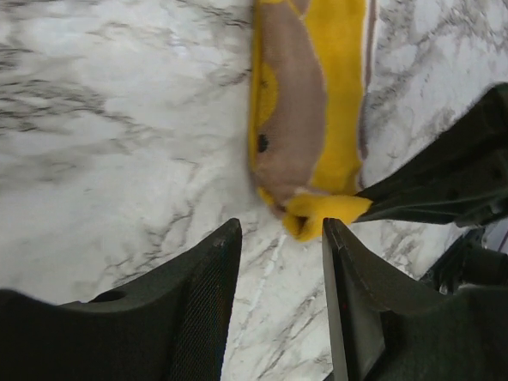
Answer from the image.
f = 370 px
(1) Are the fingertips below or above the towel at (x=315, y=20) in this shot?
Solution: Below.
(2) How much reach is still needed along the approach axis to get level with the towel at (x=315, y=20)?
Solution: Approx. 18cm.
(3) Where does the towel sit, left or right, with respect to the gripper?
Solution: Right.
